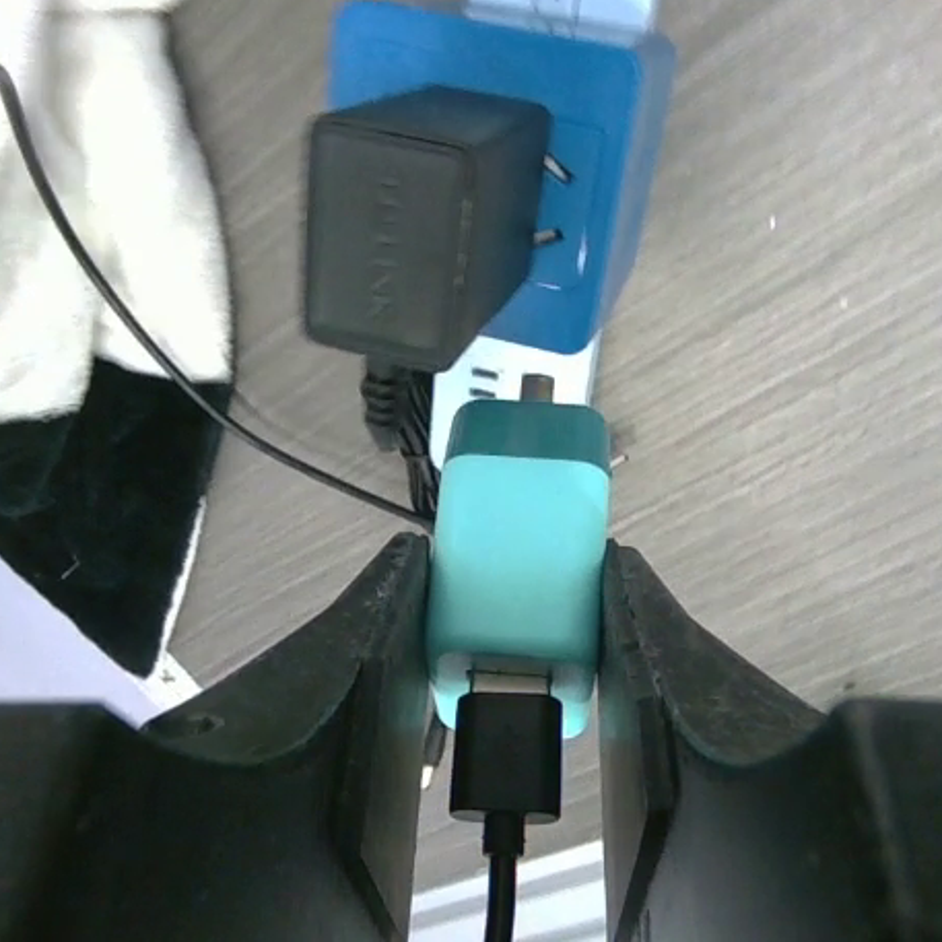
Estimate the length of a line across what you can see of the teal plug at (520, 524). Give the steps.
Physical size: about 4.3 cm
Edge pixels: (509, 672), (530, 403)
Size in pixels = sqrt((530 - 509)^2 + (672 - 403)^2) = 270 px
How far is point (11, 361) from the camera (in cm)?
25.6
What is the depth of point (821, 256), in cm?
24.2
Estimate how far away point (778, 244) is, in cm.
24.4
